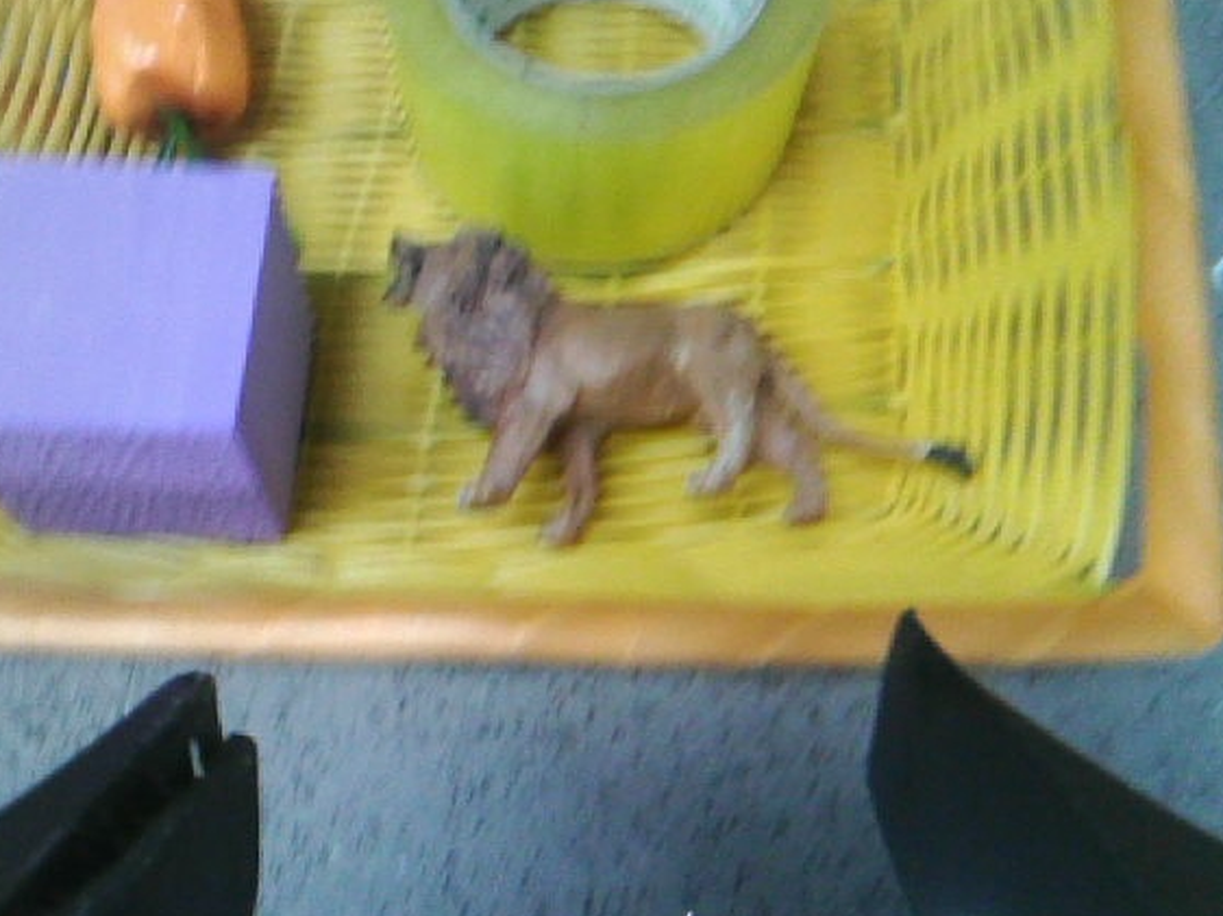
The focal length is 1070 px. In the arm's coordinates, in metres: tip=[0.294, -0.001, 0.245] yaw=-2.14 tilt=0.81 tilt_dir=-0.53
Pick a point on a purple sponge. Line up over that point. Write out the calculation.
Purple sponge: pixel (118, 366)
Spot straight below the gripper: (587, 859)
Error right in the picture: about -0.086 m
Error up in the picture: about 0.084 m
Picture right, in the arm's axes = (cos(yaw), sin(yaw)) = (cos(-2.14), sin(-2.14)) = (-0.539, -0.842)
Picture up, in the arm's axes = (-sin(yaw), cos(yaw)) = (0.842, -0.539)
Move = error right * picture right + error up * picture up = -0.086 * (-0.539, -0.842) + 0.084 * (0.842, -0.539) = (0.117, 0.027) m
Target = tip + move = (0.294, -0.001) + (0.117, 0.027) = (0.411, 0.026) m
Distance to move = sqrt(0.117^2 + 0.027^2) = 0.120 m
Already lined up (within 0.02 m)? 0.120 >= 0.02, so no
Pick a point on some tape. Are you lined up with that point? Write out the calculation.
Tape: pixel (612, 170)
Spot straight below the gripper: (587, 859)
Error right in the picture: about 0.012 m
Error up in the picture: about 0.147 m
Picture right, in the arm's axes = (cos(yaw), sin(yaw)) = (cos(-2.14), sin(-2.14)) = (-0.539, -0.842)
Picture up, in the arm's axes = (-sin(yaw), cos(yaw)) = (0.842, -0.539)
Move = error right * picture right + error up * picture up = 0.012 * (-0.539, -0.842) + 0.147 * (0.842, -0.539) = (0.117, -0.089) m
Target = tip + move = (0.294, -0.001) + (0.117, -0.089) = (0.411, -0.090) m
Distance to move = sqrt(0.117^2 + (-0.089)^2) = 0.147 m
Lined up (within 0.02 m)? 0.147 >= 0.02, so no
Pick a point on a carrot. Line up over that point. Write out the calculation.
Carrot: pixel (173, 55)
Spot straight below the gripper: (587, 859)
Error right in the picture: about -0.099 m
Error up in the picture: about 0.190 m
Picture right, in the arm's axes = (cos(yaw), sin(yaw)) = (cos(-2.14), sin(-2.14)) = (-0.539, -0.842)
Picture up, in the arm's axes = (-sin(yaw), cos(yaw)) = (0.842, -0.539)
Move = error right * picture right + error up * picture up = -0.099 * (-0.539, -0.842) + 0.190 * (0.842, -0.539) = (0.213, -0.019) m
Target = tip + move = (0.294, -0.001) + (0.213, -0.019) = (0.507, -0.020) m
Distance to move = sqrt(0.213^2 + (-0.019)^2) = 0.214 m
Already lined up (within 0.02 m)? 0.214 >= 0.02, so no
